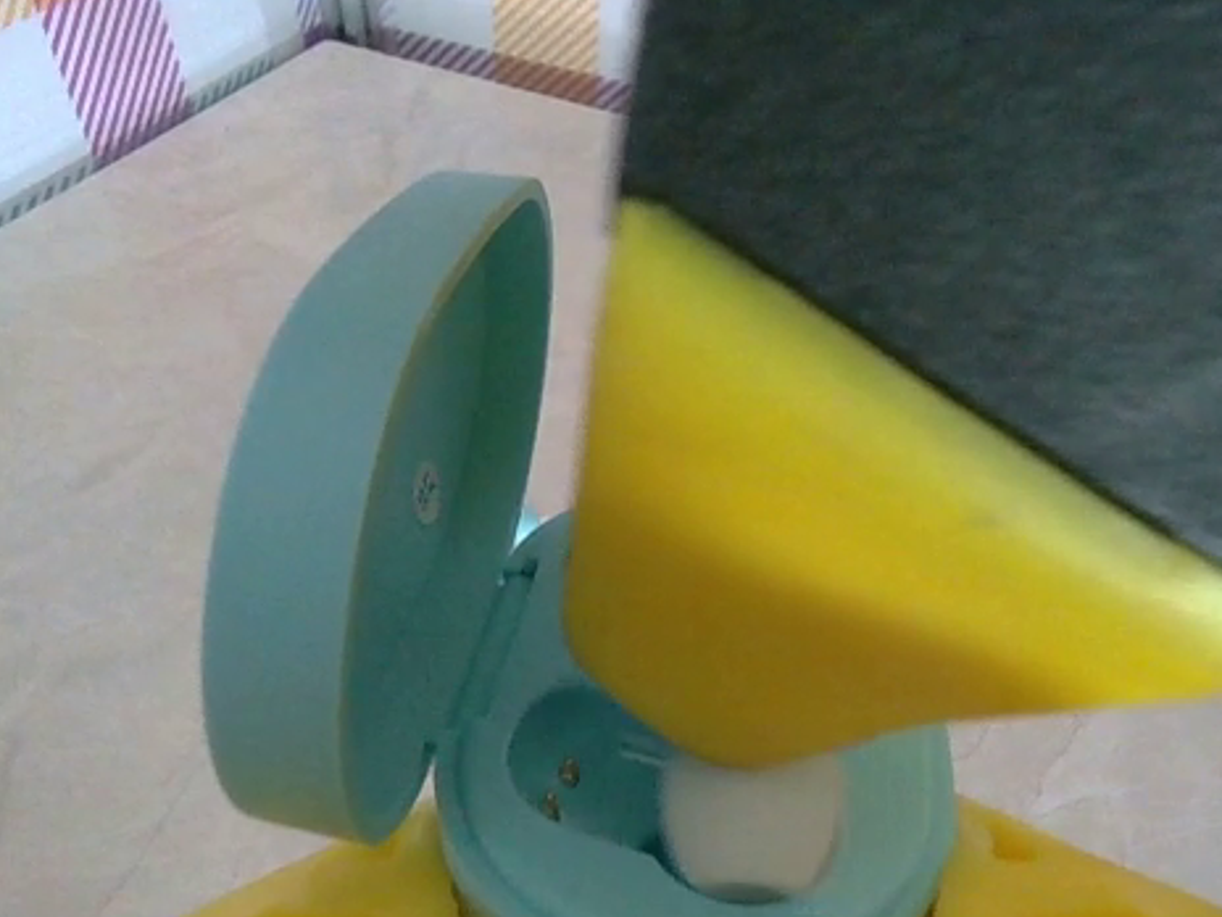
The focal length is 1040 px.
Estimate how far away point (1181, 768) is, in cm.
37.1
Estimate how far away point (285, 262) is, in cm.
55.6
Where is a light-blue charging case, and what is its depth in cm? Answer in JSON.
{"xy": [356, 465], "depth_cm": 5.2}
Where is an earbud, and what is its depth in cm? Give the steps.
Position in the image: (749, 833)
Edge pixels: (662, 827), (841, 827)
Size in pixels = 841 - 662 = 179 px
True size: about 1.2 cm
Distance = focal length * true size / size in pixels = 1040 * 1.2 / 179 = 7.0 cm
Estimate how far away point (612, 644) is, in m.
0.061
